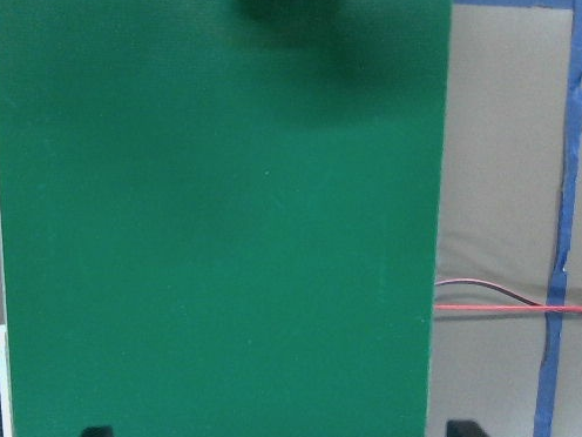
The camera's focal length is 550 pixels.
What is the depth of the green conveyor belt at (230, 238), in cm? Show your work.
True size ≈ 14.5 cm
Edge pixels: (4, 238), (434, 238)
Size in the image = 434 - 4 = 430 px
Distance from the camera = focal length × true size / size in the image = 550 × 14.5 / 430 = 18.5 cm
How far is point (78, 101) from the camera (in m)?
0.174
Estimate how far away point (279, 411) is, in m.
0.197
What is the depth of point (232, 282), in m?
0.188
